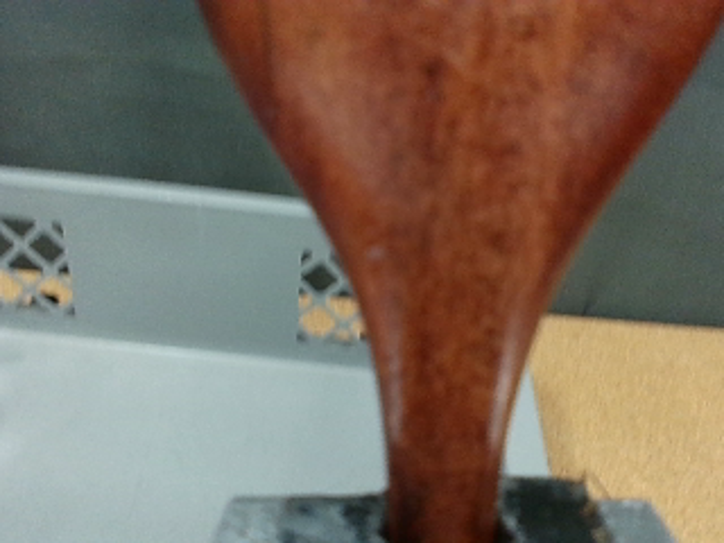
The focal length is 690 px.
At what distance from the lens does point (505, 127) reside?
71 mm

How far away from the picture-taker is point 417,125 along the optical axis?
7.1cm

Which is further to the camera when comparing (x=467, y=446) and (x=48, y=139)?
(x=48, y=139)

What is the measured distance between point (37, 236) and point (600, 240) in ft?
1.460

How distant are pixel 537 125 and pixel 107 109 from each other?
0.558 m

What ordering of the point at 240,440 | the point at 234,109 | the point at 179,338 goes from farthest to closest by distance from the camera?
the point at 234,109 > the point at 179,338 > the point at 240,440

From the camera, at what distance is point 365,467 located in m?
0.398

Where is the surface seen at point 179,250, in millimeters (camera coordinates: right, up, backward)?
(-123, 13, -440)

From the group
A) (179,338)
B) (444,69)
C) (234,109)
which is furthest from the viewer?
(234,109)

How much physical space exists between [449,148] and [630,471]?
46.0cm

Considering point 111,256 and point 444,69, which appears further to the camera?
point 111,256

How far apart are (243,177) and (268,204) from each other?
173 mm

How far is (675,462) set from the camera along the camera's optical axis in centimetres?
48.4

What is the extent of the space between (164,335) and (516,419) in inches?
11.08

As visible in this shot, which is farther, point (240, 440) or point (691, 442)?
point (691, 442)

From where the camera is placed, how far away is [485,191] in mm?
72

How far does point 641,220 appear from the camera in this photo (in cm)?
59.1

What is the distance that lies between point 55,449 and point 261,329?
0.461ft

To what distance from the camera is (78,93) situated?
56.0 cm

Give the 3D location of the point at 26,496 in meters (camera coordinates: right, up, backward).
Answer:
(-0.182, -0.118, -0.363)

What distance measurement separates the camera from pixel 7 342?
1.541 ft

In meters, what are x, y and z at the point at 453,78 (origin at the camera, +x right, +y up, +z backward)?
(0.008, 0.019, -0.070)

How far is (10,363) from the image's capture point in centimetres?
45.3
